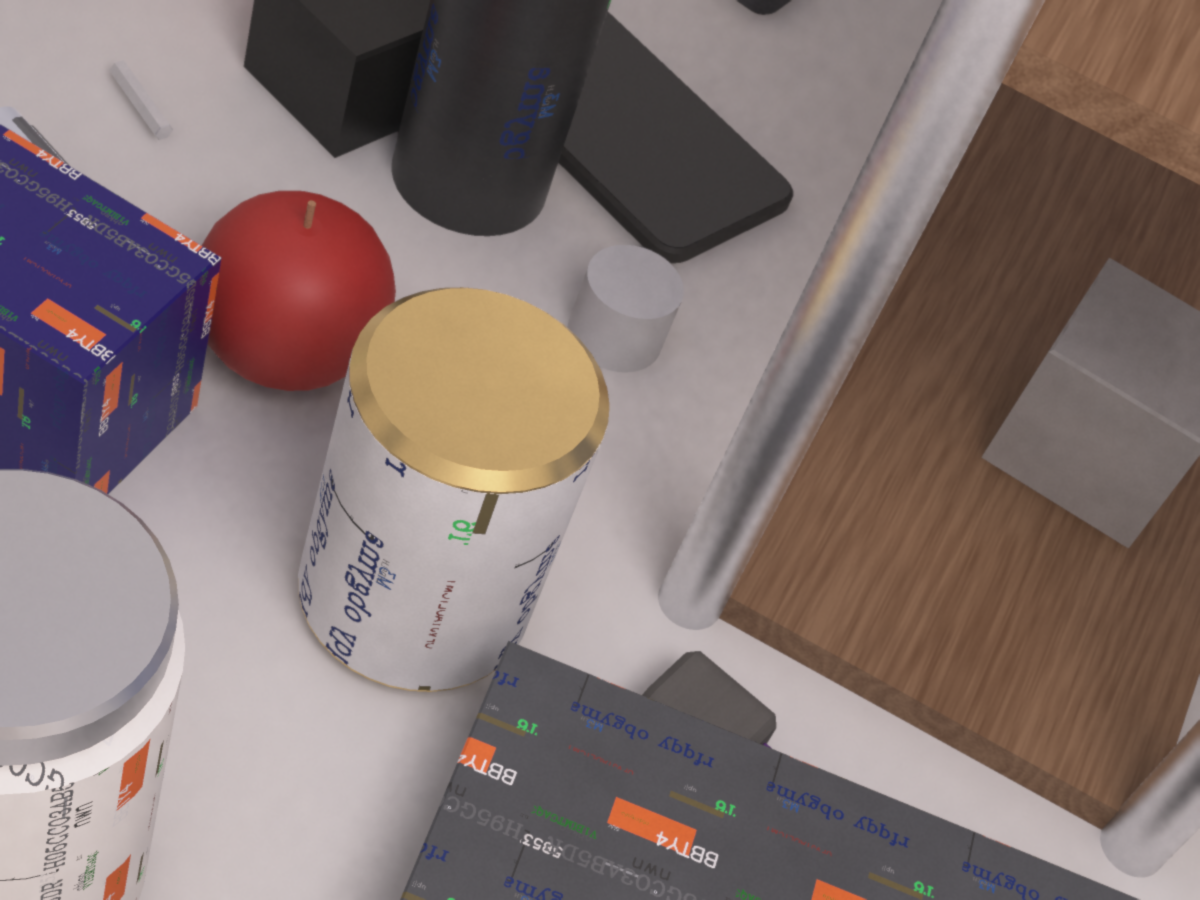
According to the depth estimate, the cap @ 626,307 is 0.72 m from the camera.
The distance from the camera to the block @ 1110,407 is 0.70 m.
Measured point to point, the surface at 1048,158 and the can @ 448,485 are 0.40 m apart.
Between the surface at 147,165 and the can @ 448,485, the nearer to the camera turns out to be the can @ 448,485.
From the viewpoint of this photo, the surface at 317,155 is 0.77 m away.
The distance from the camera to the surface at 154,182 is 0.74 m.
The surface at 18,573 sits 0.47 m from the camera.
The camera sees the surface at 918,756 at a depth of 0.67 m.
